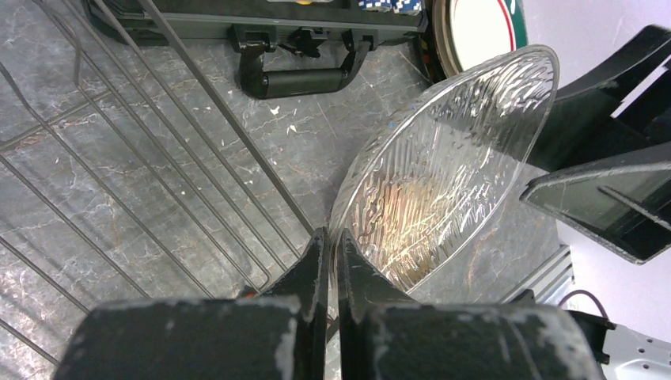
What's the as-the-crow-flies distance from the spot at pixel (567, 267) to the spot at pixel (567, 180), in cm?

About 73.2 centimetres.

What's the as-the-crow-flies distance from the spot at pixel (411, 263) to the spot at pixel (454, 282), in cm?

About 34.4 centimetres.

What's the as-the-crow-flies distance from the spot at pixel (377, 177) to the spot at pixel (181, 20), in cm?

About 18.9 centimetres.

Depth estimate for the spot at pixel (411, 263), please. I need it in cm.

Roughly 19.6 centimetres.

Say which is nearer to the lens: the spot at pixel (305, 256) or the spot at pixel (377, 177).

Going with the spot at pixel (305, 256).

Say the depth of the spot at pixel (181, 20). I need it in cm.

Depth: 23.7 centimetres.

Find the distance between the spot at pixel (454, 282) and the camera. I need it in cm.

It's 50.2 centimetres away.

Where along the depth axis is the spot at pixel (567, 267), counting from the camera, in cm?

74.8 centimetres or so.

